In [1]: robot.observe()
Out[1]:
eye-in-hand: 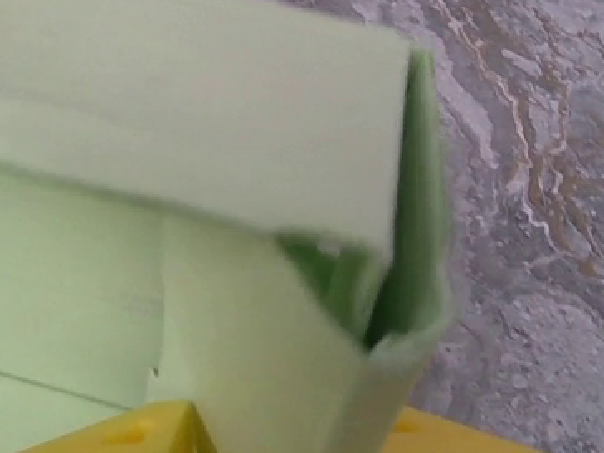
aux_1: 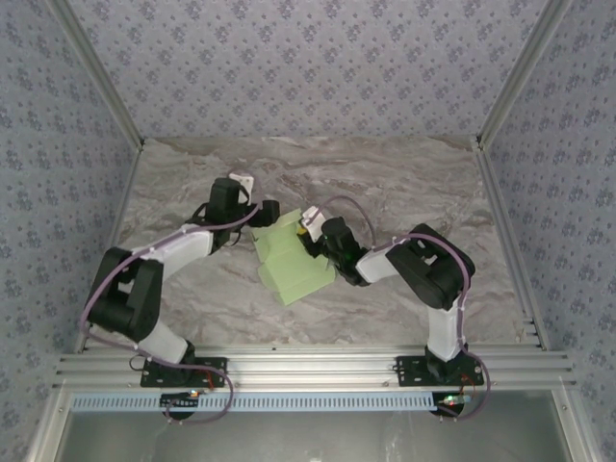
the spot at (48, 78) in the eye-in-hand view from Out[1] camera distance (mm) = 63
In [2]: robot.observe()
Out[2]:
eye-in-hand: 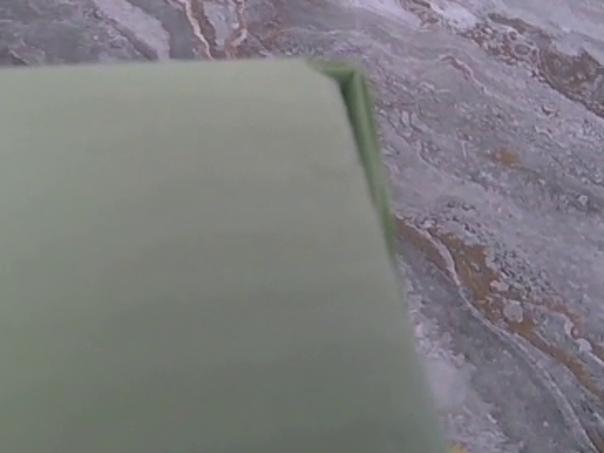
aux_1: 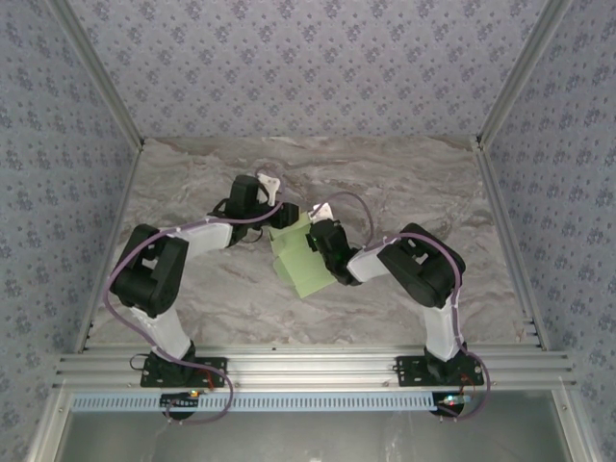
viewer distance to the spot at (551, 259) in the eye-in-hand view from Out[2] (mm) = 171
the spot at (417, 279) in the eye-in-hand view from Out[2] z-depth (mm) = 159
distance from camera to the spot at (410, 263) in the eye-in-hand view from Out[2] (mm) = 162
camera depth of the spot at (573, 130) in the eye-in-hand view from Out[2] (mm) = 201
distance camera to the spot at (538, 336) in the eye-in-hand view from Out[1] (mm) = 172
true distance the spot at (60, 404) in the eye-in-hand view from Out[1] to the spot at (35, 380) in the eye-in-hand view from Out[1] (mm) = 8
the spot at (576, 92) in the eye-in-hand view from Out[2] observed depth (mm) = 212
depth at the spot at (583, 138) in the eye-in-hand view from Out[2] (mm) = 200
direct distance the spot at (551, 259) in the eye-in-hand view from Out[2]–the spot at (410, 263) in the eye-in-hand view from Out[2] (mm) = 38
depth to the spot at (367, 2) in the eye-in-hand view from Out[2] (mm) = 220
